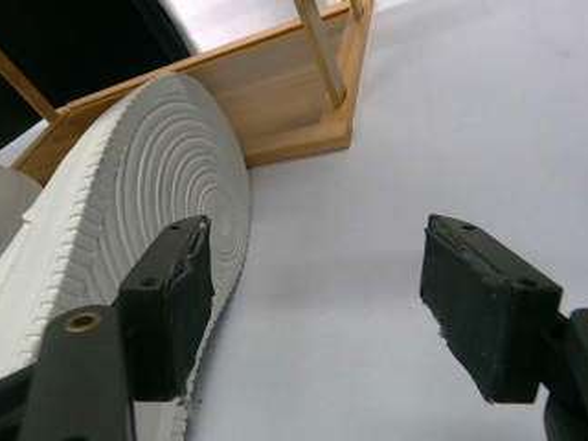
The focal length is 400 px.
Query: how far away is the ribbed sole at (158, 173) from the camera in this shot
Reply in plain English.
Result: The ribbed sole at (158, 173) appears at a camera distance of 17.3 cm.
Query: Looking at this photo, would you say the spot at pixel (184, 118) is nearer to the camera than the spot at pixel (552, 65)?
Result: Yes.
Query: the spot at pixel (429, 168) further from lens than the spot at pixel (188, 41)
Result: No.
Query: I'd like the distance from the camera to the spot at pixel (155, 85). Reply in plain English.
Result: In this image, the depth of the spot at pixel (155, 85) is roughly 18.7 cm.
